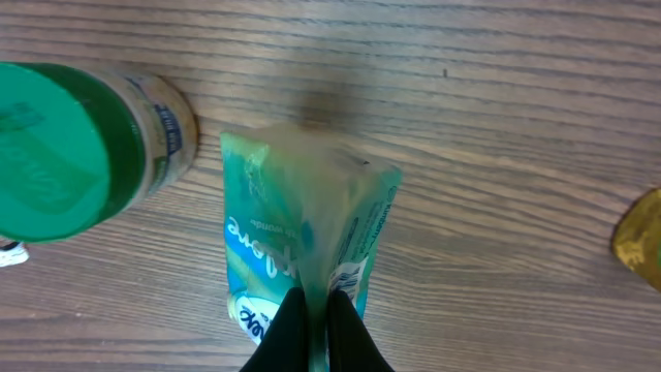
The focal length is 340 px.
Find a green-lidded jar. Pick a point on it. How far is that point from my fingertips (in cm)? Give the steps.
Where the fingertips would meet: pixel (326, 307), depth ~ 9.5 cm
Green-lidded jar: pixel (99, 128), depth ~ 11.6 cm
Forward = object depth - fingertip depth = 11.6 - 9.5 = 2.1 cm
Right of the fingertips ~ -8.0 cm
Down from the fingertips ~ -5.4 cm
Total distance = sqrt(forward**2 + right**2 + down**2) = sqrt(2.1**2 + (-8.0)**2 + (-5.4)**2) = 9.9 cm
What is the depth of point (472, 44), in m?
0.182
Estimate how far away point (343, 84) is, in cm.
18.9
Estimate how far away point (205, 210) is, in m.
0.211
